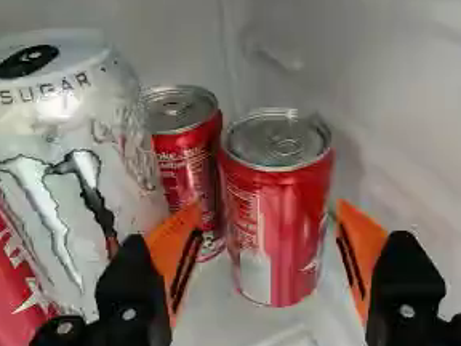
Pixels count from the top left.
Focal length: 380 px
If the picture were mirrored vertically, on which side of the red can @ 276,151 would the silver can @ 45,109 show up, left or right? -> Left
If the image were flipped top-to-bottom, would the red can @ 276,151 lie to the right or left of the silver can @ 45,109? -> Right
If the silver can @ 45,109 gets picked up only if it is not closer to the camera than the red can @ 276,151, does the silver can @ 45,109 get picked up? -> No
